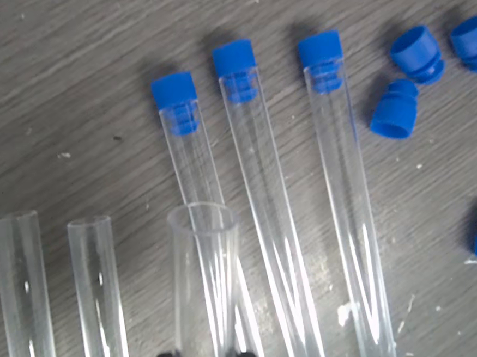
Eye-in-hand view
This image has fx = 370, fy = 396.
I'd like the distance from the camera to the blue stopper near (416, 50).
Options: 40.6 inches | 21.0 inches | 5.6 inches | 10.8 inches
5.6 inches
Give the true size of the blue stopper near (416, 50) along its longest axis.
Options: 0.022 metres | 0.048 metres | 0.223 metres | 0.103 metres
0.022 metres
